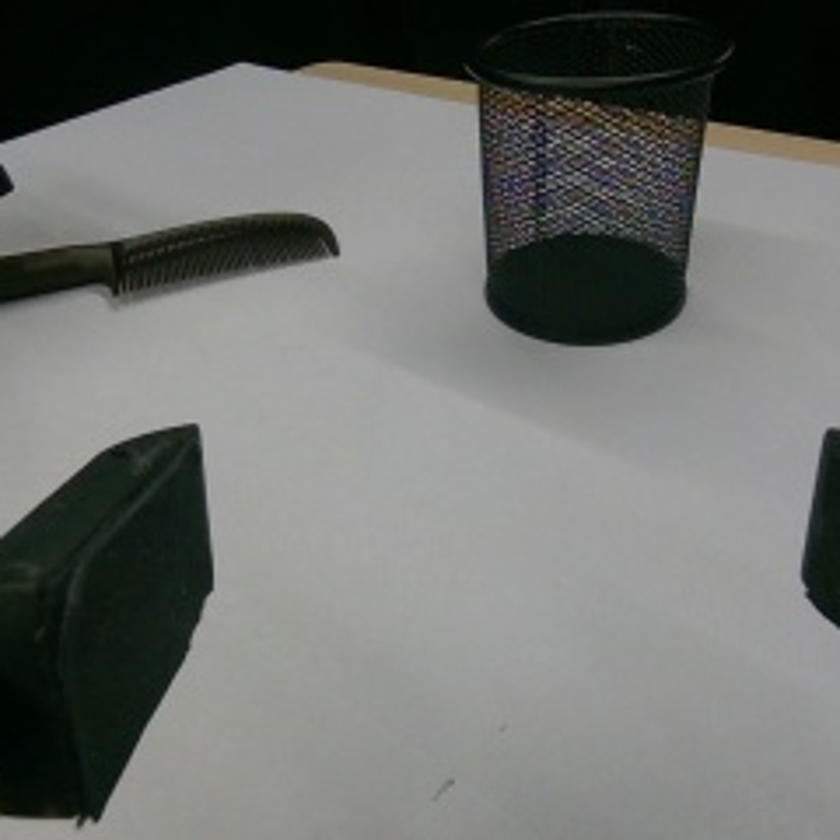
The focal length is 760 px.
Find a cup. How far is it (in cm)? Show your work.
Location: (596, 176)
Opposite edges: (484, 178), (698, 178)
Apparent span = 698 - 484 = 214 px
True span ~ 7.5 cm
Distance = focal length * true span / apparent span = 760 * 7.5 / 214 = 26.6 cm
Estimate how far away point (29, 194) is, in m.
0.45
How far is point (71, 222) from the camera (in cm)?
41.6
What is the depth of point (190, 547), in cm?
8.7
